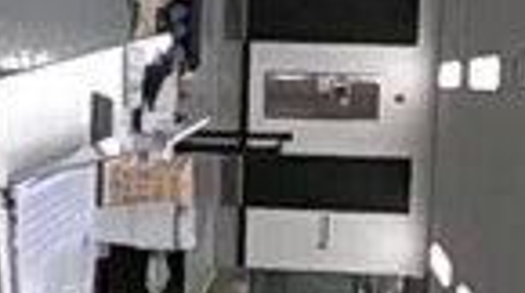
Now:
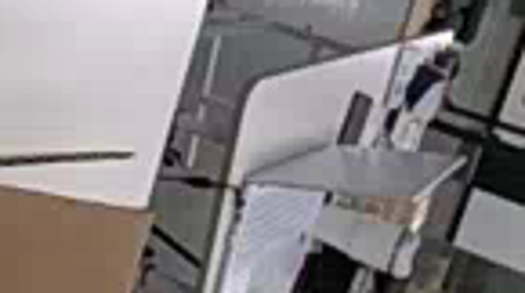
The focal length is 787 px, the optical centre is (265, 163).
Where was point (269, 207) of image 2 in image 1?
[43, 207]
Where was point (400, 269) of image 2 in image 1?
[186, 244]
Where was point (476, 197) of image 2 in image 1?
[251, 215]
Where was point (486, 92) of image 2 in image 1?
[229, 111]
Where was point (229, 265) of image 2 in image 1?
[21, 270]
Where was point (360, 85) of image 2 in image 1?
[95, 85]
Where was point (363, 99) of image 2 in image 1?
[103, 100]
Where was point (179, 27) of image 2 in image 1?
out of view
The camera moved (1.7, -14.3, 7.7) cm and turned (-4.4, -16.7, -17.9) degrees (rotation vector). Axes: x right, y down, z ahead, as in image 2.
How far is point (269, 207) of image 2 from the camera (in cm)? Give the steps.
Match in image 1: (43, 207)
Lens distortion: small
With the camera's turn undone = (43, 207) rotated by (4.4, 16.7, 17.9) degrees = (281, 114)
Disparity in y = 114 - 207 = -93 px
Pixels from centre = 114 - 163 = -49 px
Depth = (focal length * move down - pixels from centre * move ahead) / disparity = (787 * (-14.3) - (-49) * 7.7) / (-93) = (-11254.1 - (-377.3)) / (-93) = -10876.8 / (-93) = 117.0 cm
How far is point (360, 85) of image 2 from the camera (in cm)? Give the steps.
Match in image 1: (95, 85)
Lens distortion: small
With the camera's turn undone = (95, 85) rotated by (4.4, 16.7, 17.9) degrees = (364, 13)
Disparity in y = 13 - 85 = -72 px
Pixels from centre = 13 - 163 = -150 px
Depth = (focal length * move down - pixels from centre * move ahead) / disparity = (787 * (-14.3) - (-150) * 7.7) / (-72) = (-11254.1 - (-1155)) / (-72) = -10099.1 / (-72) = 140.3 cm
